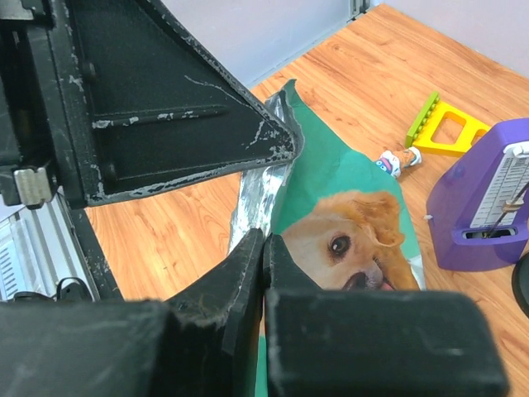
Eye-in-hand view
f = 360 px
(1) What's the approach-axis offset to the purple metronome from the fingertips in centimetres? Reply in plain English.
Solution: Ignoring sideways offset, the purple metronome is ahead of the fingertips along the gripper's axis by 14.3 cm.
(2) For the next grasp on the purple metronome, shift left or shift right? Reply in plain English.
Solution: Measured against the claw, the purple metronome lies right.
